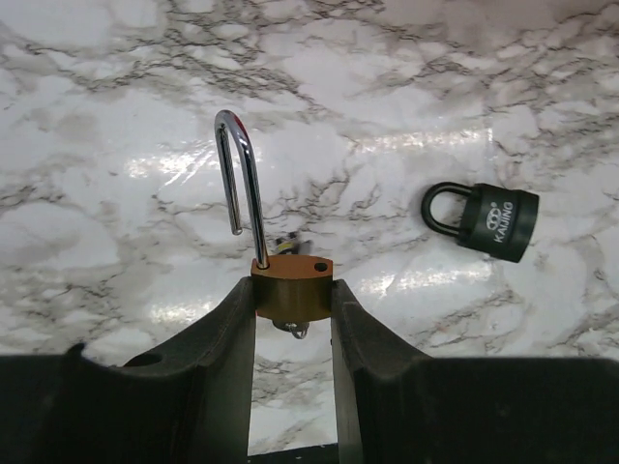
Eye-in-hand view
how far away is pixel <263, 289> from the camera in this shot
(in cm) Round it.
Pixel <263, 289> sits about 14 cm away.

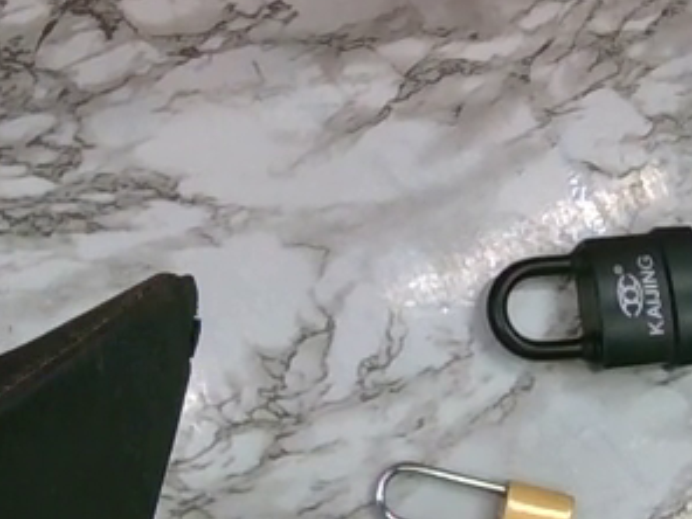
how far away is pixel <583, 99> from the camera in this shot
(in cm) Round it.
Pixel <583, 99> sits about 39 cm away.

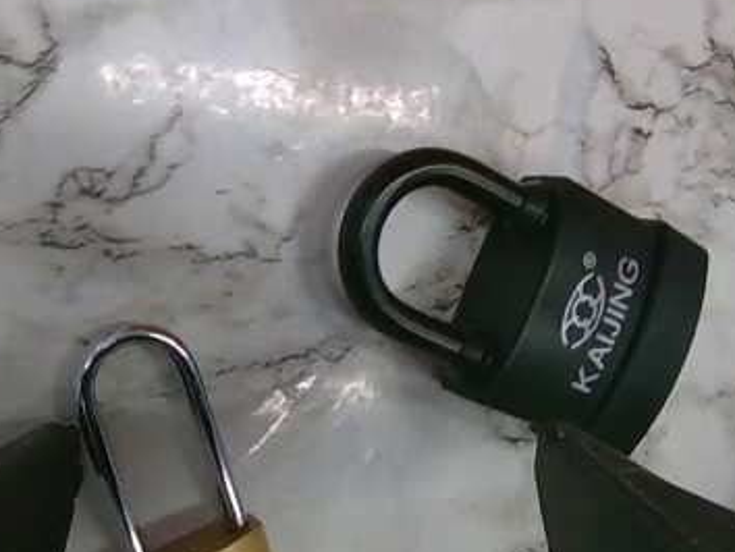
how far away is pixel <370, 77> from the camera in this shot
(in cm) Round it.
Pixel <370, 77> sits about 17 cm away.

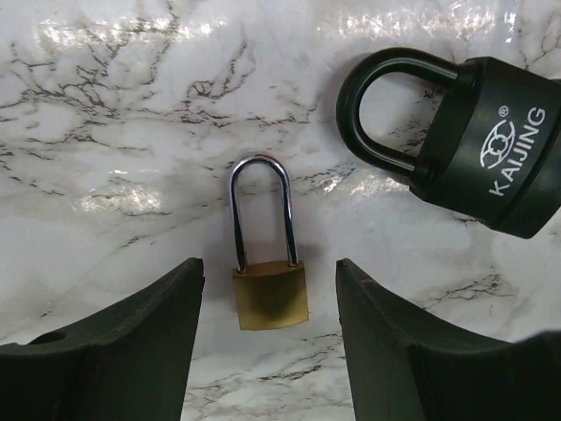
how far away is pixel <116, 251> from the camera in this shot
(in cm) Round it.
Pixel <116, 251> sits about 15 cm away.

